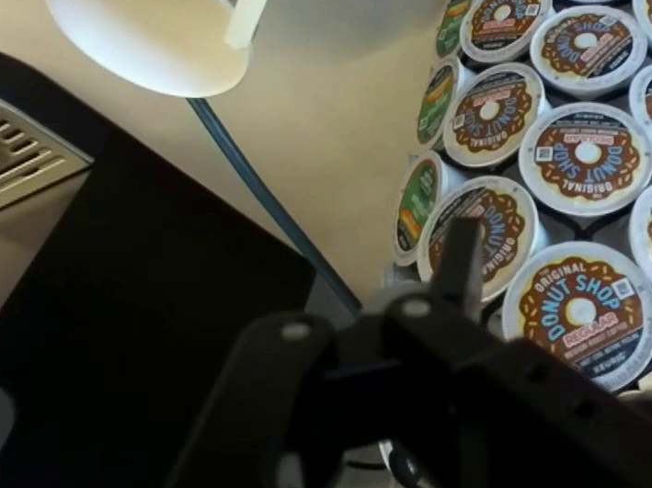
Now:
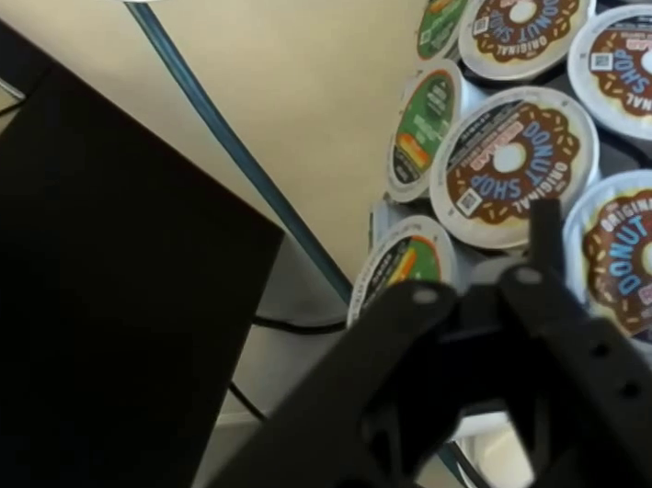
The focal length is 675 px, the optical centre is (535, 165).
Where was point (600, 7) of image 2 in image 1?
[550, 104]
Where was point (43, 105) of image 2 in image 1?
[110, 167]
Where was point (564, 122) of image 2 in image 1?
[513, 205]
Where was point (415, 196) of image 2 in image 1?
[410, 262]
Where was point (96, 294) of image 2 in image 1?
[156, 329]
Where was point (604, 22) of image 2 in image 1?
[548, 120]
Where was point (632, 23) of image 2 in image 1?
[569, 120]
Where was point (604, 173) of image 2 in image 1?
[544, 244]
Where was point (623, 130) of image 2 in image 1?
[560, 209]
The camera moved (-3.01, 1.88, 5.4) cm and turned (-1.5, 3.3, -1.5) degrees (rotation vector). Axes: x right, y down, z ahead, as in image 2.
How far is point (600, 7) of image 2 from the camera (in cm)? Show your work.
Same point in image 1: (550, 104)
Lens distortion: small
Without the rotation = (550, 104) rotated by (1.5, -3.3, 1.5) degrees = (513, 86)
Shift in x = 513 − 600 = -87 px
Pixels from centre = 513 − 535 = -22 px
Depth = (focal length × move right − pixels from centre × move ahead) / shift = (675 × (-3.01) − (-22) × 5.4) / (-87) = (-2031.75 − (-118.8)) / (-87) = -1912.95 / (-87) = 22.0 cm
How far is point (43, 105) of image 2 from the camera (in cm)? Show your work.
Same point in image 1: (110, 167)
Lens distortion: small
Without the rotation = (110, 167) rotated by (1.5, -3.3, 1.5) degrees = (54, 137)
Shift in y = 137 − 105 = 32 px
Pixels from centre = 137 − 165 = -28 px
Depth = (focal length × move down − pixels from centre × move ahead) / shift = (675 × 1.88 − (-28) × 5.4) / 32 = (1269 − (-151.2)) / 32 = 1420.2 / 32 = 44.4 cm
